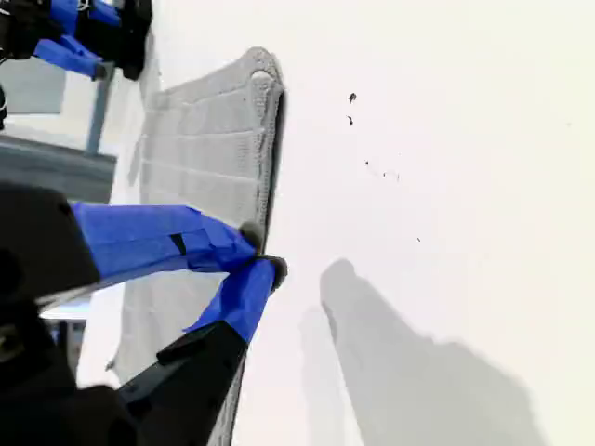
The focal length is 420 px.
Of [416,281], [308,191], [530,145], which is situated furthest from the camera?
[308,191]

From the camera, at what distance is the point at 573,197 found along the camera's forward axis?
8.6cm

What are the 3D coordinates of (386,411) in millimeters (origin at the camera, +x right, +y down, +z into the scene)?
(25, 55, 122)

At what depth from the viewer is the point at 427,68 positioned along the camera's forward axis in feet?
0.407

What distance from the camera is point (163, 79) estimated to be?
1.482ft

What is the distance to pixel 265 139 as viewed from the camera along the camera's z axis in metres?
0.204

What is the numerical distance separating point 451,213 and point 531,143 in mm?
25

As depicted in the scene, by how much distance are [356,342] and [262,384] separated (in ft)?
0.222

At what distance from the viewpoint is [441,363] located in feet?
0.356

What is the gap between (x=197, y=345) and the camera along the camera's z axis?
0.304 feet

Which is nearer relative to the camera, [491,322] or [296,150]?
[491,322]

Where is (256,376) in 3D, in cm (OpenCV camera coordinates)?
(-2.0, 7.0, 19.1)

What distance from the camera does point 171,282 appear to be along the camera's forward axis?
1.081ft

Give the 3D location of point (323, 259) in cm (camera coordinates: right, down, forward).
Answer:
(0.8, 1.4, 15.7)

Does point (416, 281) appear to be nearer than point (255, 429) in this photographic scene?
Yes

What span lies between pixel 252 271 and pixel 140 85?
0.543m

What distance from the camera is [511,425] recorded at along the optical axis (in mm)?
92

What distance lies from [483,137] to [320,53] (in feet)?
0.307

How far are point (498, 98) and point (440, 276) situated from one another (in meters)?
0.047

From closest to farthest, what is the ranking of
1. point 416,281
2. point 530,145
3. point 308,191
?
point 530,145
point 416,281
point 308,191

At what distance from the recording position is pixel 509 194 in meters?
0.098

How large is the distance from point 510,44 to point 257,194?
129 millimetres

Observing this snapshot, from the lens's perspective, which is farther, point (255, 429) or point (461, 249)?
point (255, 429)
